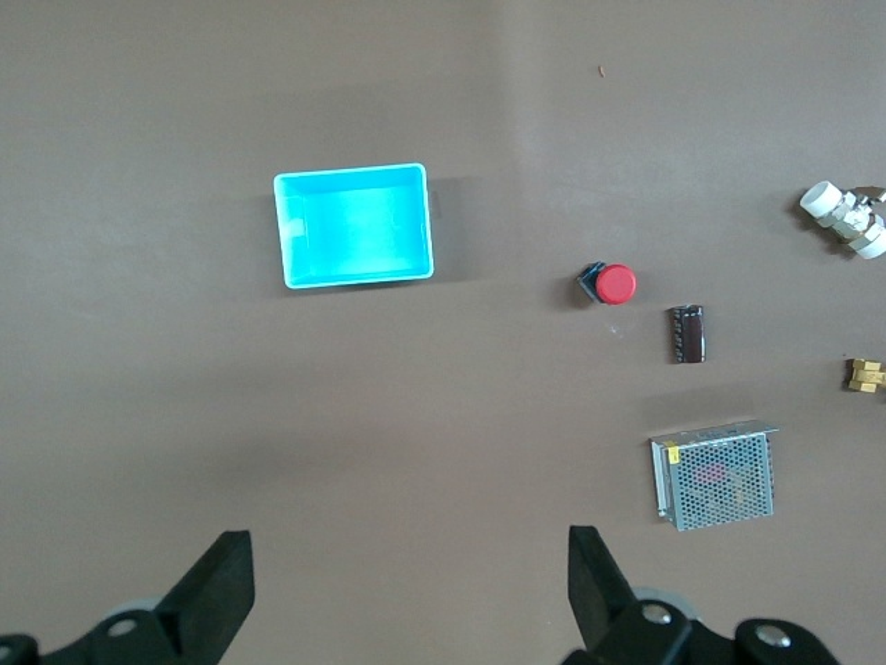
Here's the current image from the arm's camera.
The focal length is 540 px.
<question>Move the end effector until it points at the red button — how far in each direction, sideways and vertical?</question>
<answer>Move the gripper 0.172m to the right and 0.087m up.</answer>
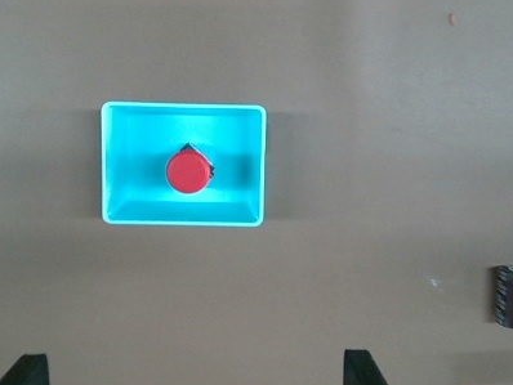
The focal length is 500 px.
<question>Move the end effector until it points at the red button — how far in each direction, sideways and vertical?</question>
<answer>Move the gripper 0.027m to the left and 0.046m up.</answer>
